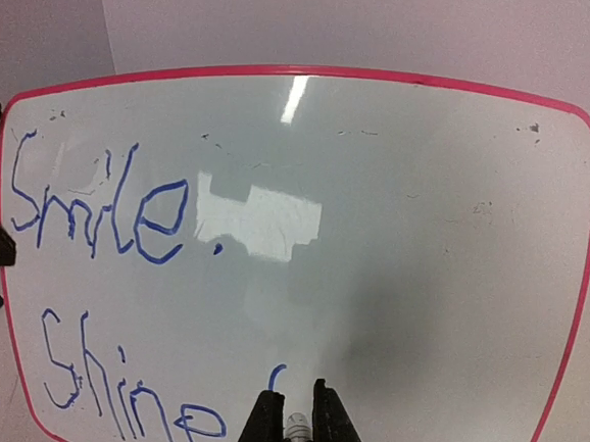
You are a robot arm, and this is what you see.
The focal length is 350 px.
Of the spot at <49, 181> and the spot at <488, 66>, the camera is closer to the spot at <49, 181>.
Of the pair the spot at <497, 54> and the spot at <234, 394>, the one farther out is the spot at <497, 54>.
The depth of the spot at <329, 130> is 18.1 centimeters.
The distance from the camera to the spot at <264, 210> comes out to 18.9 centimeters.
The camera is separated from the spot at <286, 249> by 19.0 centimeters.
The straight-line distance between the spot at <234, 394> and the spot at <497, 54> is 46.0 centimeters.
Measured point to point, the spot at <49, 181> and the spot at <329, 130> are 19.4 centimeters apart.
